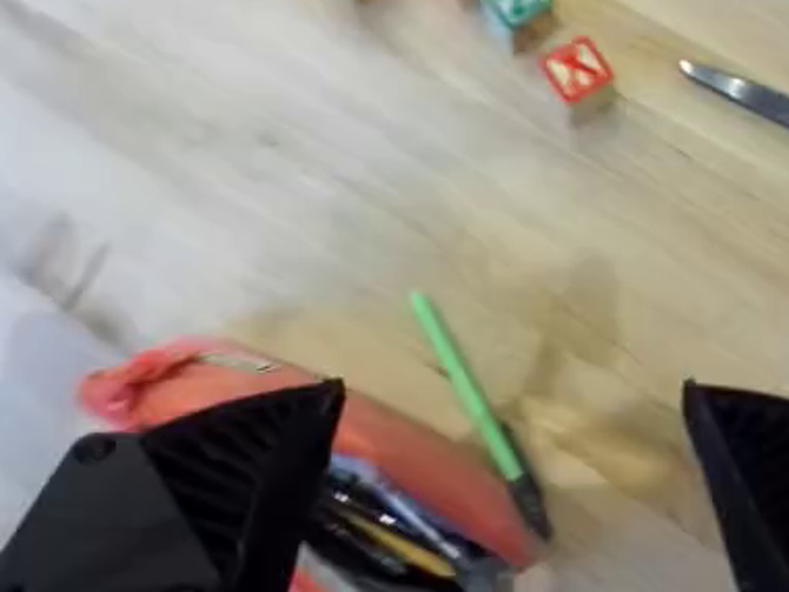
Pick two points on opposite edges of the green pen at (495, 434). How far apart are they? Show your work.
Physical size ~ 14.6 cm
Edges: (415, 292), (551, 534)
Apparent size = sqrt((551 - 415)**2 + (534 - 292)**2) = 278 px
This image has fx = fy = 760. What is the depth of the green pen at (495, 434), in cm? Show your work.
Distance from the camera = focal length * physical size / apparent size = 760 * 14.6 / 278 = 39.9 cm
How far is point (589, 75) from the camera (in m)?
0.393
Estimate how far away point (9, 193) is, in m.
0.453
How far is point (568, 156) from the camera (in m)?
0.420
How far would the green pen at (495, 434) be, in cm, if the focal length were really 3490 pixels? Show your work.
Distance from the camera = focal length * physical size / apparent size = 3490 * 14.6 / 278 = 183.3 cm
